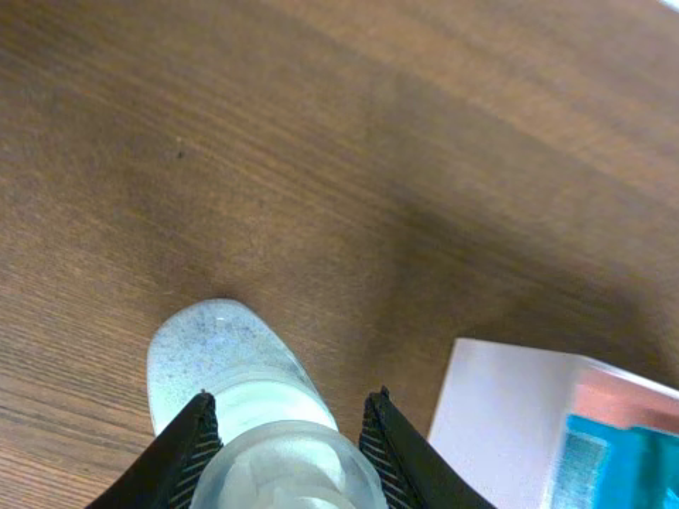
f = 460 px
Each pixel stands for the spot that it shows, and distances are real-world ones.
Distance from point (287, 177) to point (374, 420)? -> about 0.199 m
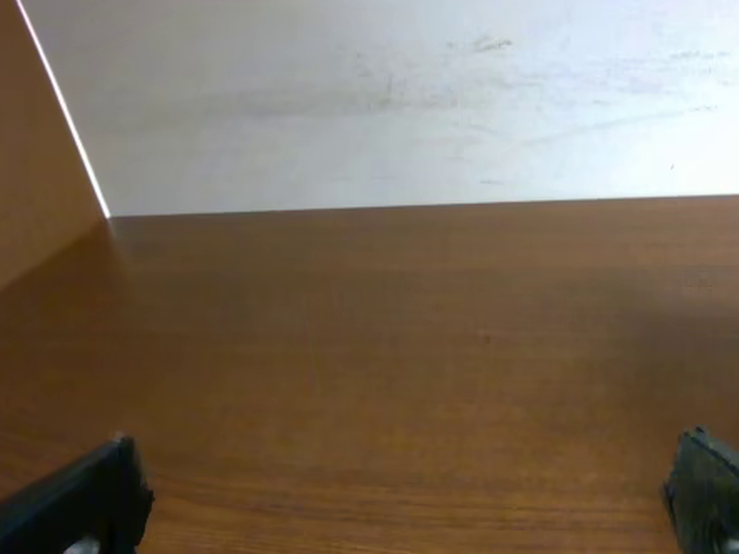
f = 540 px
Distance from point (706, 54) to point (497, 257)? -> about 0.277 m
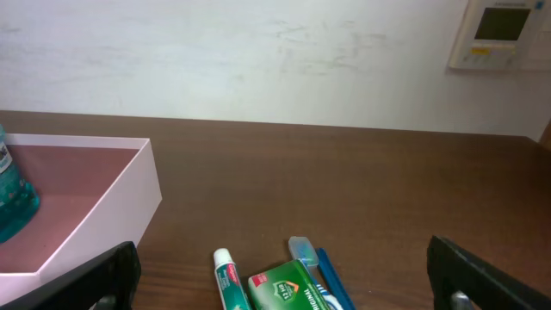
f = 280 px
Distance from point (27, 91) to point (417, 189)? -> about 0.811 m
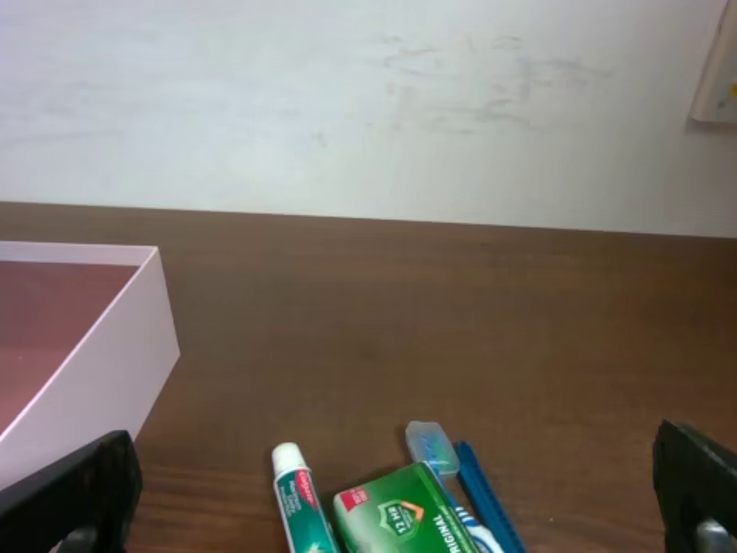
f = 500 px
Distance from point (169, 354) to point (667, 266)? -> about 0.518 m
